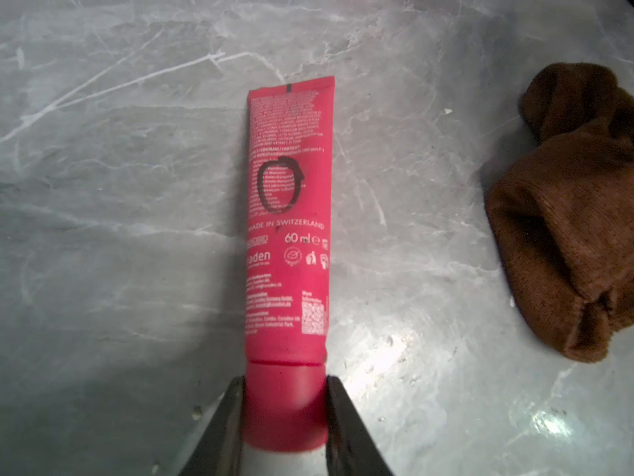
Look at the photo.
After a pan to centre the brown cloth at <583, 207> that stops halfway, on which side of centre does the brown cloth at <583, 207> remain, right or left?

Right

Stitching this image onto the left end of a panorama, would the brown cloth at <583, 207> sit nearer the stitch line than the far edge?

Yes

